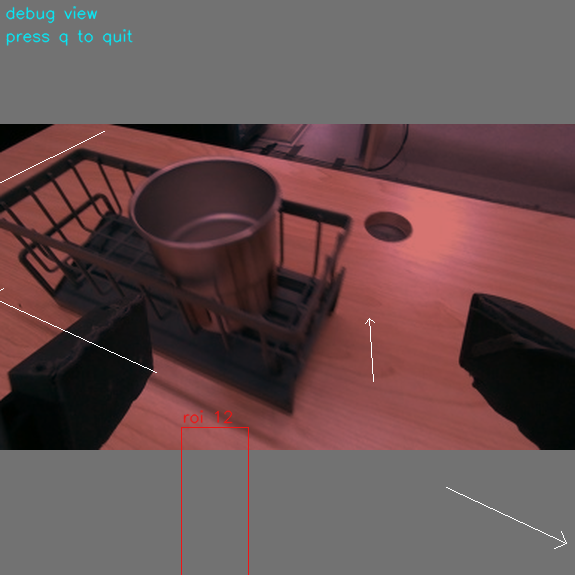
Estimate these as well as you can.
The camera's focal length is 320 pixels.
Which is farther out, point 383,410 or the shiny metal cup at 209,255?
point 383,410
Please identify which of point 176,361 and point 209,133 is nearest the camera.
point 176,361
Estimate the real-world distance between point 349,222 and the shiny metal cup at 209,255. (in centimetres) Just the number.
9.0
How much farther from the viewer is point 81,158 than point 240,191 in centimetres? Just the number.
5.1
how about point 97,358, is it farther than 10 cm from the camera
No
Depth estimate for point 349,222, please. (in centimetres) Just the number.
19.5
